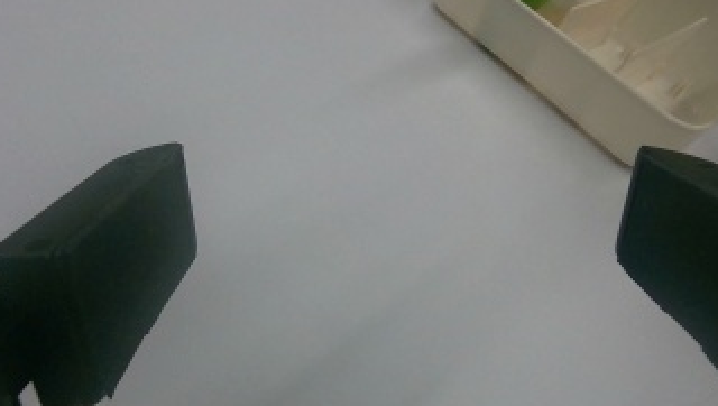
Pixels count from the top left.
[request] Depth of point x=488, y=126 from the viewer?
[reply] 31.2 centimeters
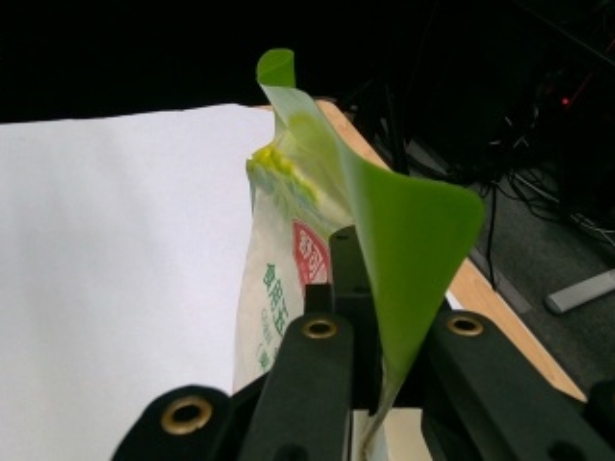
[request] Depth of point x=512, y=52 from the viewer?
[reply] 139.0 centimeters
